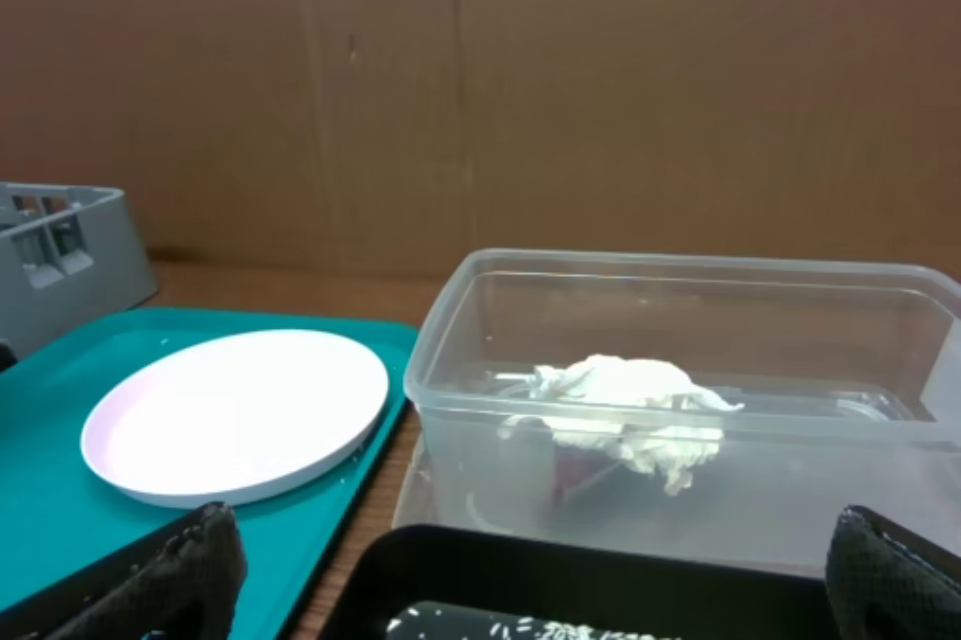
1. is the plate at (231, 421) more right than the gripper fingers
No
2. How far away along the pointing direction is the plate from the gripper fingertips? Round it. Answer in a sentence.
The along-axis distance from the fingertips to the plate works out to 11 inches.
